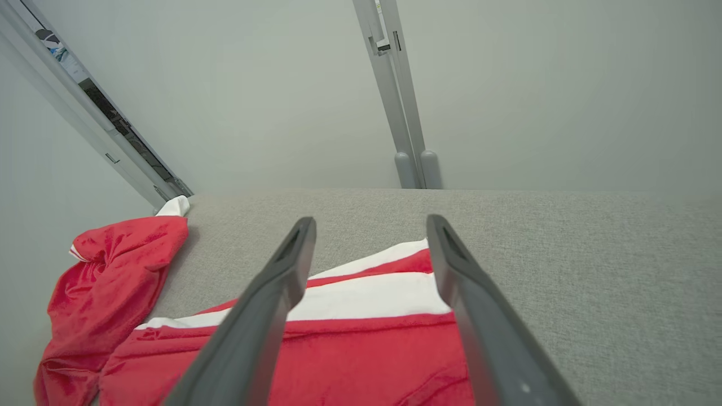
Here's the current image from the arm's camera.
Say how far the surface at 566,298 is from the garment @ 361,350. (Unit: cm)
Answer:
~16.0 cm
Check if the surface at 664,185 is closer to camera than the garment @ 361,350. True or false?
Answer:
False
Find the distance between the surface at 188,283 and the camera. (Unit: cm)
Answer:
~36.1 cm
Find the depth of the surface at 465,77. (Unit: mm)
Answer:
~530 mm
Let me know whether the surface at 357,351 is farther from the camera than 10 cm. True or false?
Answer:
True
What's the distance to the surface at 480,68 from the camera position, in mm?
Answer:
~509 mm
